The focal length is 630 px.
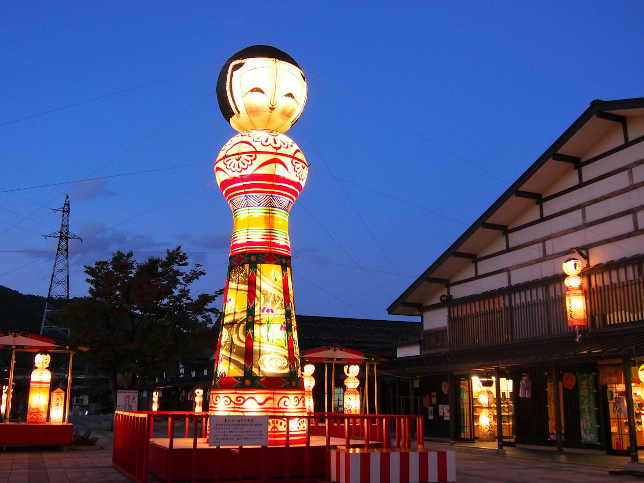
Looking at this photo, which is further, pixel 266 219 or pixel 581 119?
pixel 581 119

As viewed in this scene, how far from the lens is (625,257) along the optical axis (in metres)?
15.6

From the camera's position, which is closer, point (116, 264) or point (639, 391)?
point (639, 391)

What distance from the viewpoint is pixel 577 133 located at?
16879 millimetres

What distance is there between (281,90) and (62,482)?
7.79m

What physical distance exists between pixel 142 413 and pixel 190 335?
701 inches

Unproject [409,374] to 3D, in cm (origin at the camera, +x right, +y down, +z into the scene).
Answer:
(300, 456, 2152)

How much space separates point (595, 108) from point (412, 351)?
12205mm

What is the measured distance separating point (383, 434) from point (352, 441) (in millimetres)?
1635

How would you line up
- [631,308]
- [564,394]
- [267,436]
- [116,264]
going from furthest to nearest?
1. [116,264]
2. [564,394]
3. [631,308]
4. [267,436]

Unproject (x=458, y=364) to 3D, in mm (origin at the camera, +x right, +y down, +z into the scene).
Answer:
(4137, 3739, 18960)

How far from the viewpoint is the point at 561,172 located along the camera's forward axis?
18.5m

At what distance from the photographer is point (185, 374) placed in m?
47.9

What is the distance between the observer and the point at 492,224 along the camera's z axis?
20.4 metres

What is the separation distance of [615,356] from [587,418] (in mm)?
4815

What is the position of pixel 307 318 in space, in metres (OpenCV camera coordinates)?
(-0.80, 4.39, 35.72)

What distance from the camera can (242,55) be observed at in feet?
39.3

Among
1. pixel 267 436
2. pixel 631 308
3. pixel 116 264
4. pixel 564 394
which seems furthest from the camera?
pixel 116 264

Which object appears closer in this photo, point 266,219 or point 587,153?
point 266,219

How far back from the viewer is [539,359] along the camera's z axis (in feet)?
49.1

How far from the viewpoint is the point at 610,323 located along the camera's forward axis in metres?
15.7

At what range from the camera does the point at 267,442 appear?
32.3ft

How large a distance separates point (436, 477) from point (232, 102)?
7.61 m
